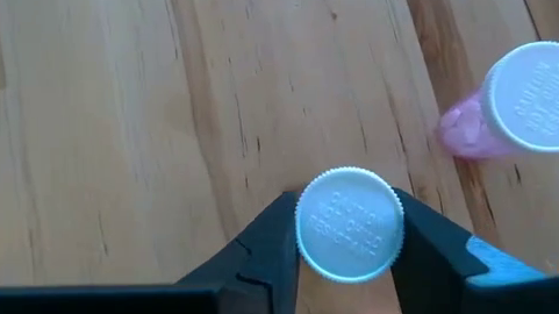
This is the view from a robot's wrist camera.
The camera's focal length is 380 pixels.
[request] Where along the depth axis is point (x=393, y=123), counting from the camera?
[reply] roughly 0.144 meters
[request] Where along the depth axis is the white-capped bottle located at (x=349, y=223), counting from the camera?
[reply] roughly 0.088 meters
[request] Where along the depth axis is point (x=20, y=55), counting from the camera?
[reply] roughly 0.176 meters
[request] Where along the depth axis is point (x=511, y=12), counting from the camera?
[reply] roughly 0.138 meters
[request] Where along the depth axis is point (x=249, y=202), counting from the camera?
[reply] roughly 0.152 meters
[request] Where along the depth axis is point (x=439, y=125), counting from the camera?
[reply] roughly 0.139 meters
